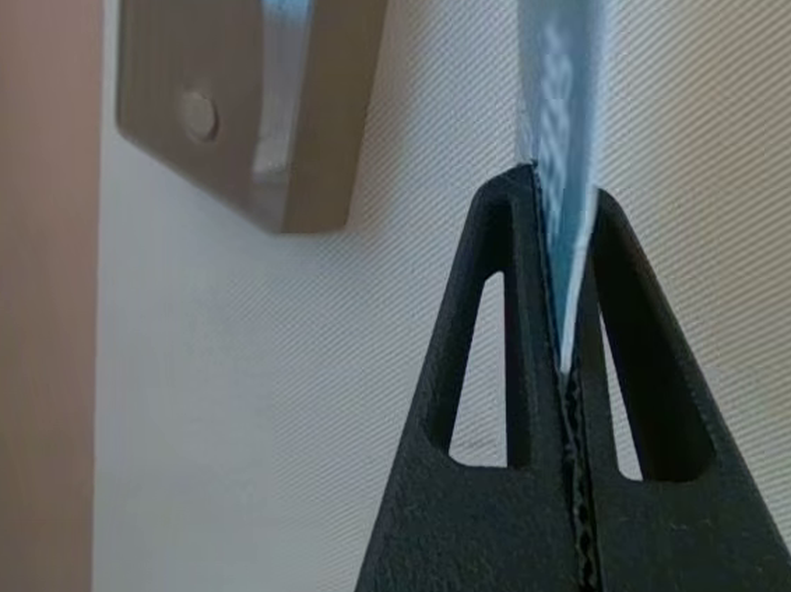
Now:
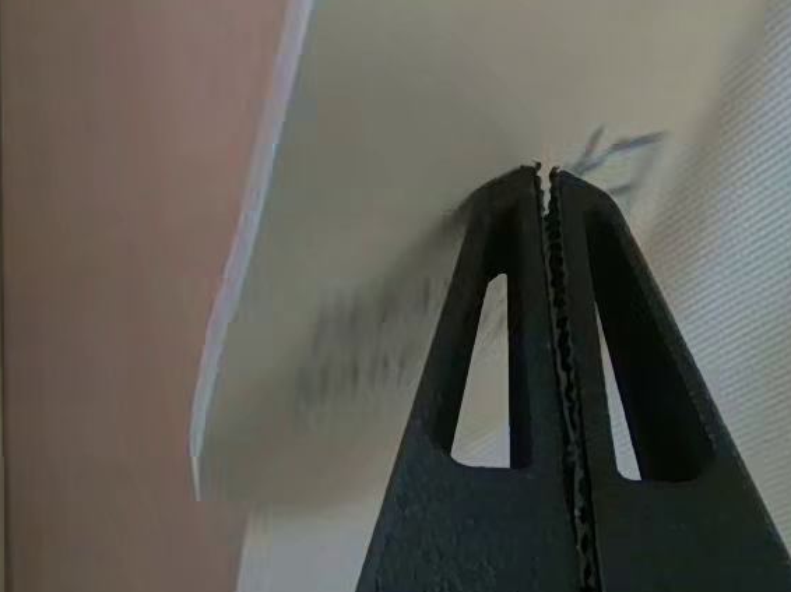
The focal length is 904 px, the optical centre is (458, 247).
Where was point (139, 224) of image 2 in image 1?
[7, 206]
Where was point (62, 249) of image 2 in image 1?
out of view
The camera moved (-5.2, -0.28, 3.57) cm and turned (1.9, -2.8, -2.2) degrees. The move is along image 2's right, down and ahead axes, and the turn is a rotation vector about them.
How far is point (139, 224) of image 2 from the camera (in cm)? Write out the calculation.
Match in image 1: (7, 206)
Lens distortion: small
Corrected for the turn = (7, 206) rotated by (-1.9, 2.8, 2.2) degrees = (63, 221)
Shift in x = 63 - 139 = -76 px
Pixels from centre = 63 - 458 = -395 px
Depth = (focal length * move right - pixels from centre * move ahead) / shift = (904 * (-5.2) - (-395) * 3.57) / (-76) = (-4700.8 - (-1410.15)) / (-76) = -3290.65 / (-76) = 43.3 cm
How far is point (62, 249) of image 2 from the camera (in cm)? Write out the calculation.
Match in image 1: out of view, so can't triangulate
Estimated depth ~ 48.7 cm
